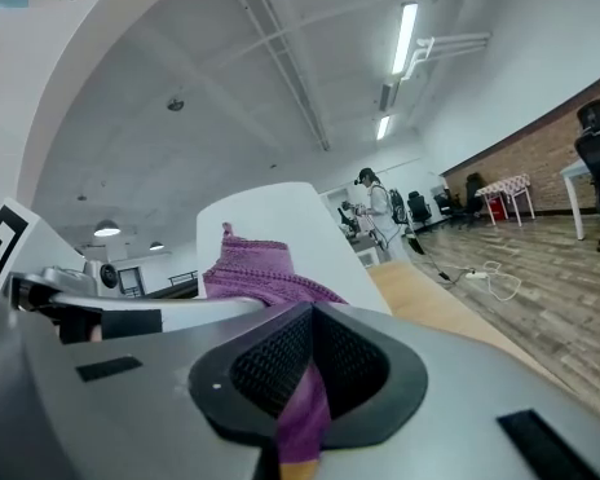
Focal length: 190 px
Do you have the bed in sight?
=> no
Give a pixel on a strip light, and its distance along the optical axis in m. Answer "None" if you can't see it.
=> 404,38, 1.34 meters
